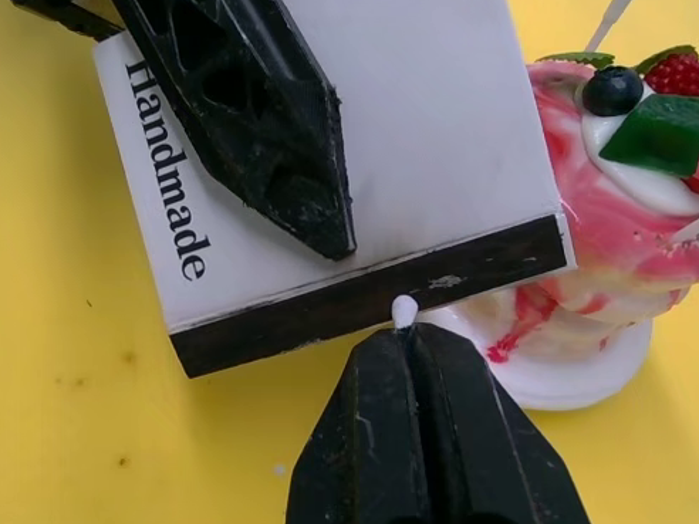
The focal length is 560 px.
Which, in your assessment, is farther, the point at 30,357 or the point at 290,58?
the point at 30,357

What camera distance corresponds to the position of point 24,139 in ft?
0.58

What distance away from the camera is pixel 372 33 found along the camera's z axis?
109 mm

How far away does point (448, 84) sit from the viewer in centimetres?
10.8

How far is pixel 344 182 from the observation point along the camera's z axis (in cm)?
10.8

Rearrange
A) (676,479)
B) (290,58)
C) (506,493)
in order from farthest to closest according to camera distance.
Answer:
(676,479), (290,58), (506,493)

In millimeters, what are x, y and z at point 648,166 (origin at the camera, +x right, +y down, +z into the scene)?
(78, -25, 145)

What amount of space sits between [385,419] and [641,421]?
0.18 m

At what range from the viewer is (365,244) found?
111mm

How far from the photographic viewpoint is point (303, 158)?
10.6cm

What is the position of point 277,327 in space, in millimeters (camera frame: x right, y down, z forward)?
(-15, 14, 118)

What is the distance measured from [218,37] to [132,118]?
0.03 m

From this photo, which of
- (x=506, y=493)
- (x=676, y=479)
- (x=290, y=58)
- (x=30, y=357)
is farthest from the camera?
(x=676, y=479)

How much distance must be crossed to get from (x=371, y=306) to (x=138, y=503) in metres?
0.08

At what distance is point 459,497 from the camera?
0.06m

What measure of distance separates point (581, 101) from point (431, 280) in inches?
3.33

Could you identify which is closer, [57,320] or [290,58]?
[290,58]

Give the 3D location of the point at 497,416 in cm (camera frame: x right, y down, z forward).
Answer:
(1.9, 2.0, 6.9)

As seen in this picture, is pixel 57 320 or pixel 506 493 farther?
pixel 57 320

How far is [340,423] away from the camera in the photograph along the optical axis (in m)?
0.07

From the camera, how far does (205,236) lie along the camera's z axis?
11.8 centimetres

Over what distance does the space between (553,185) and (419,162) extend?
26 millimetres

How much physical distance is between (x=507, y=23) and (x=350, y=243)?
5.1 centimetres
